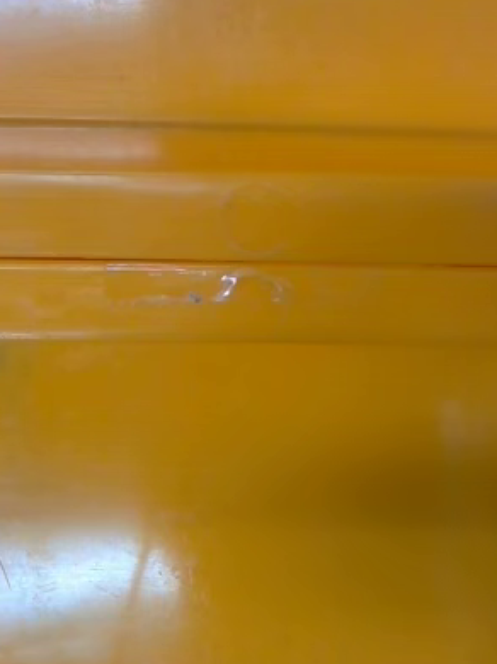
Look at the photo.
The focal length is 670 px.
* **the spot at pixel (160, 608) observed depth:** 0.22 m.
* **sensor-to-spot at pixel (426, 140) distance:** 0.17 m.
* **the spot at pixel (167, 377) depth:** 0.19 m.
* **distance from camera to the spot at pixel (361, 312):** 0.12 m.
